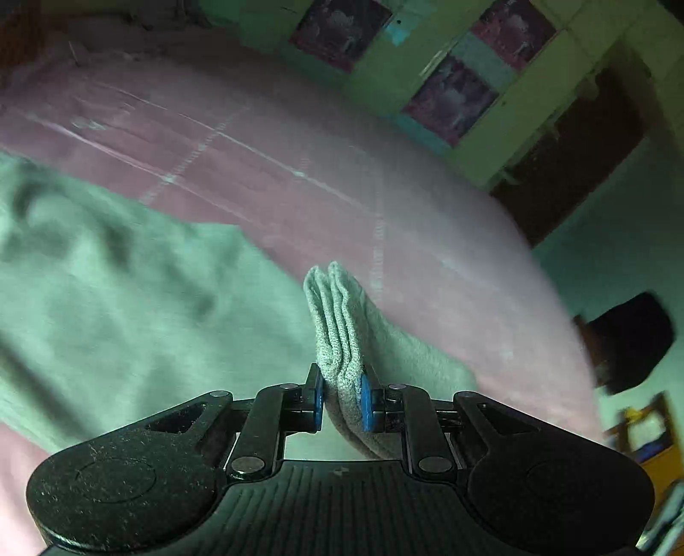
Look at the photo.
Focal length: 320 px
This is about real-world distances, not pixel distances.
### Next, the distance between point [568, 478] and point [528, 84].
about 205.2 centimetres

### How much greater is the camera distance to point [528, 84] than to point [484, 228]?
about 43.3 centimetres

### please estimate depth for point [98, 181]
about 23.5 centimetres

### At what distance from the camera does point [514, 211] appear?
about 220.2 centimetres

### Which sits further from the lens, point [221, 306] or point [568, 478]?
point [221, 306]

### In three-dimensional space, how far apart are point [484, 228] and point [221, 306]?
about 83.4 centimetres

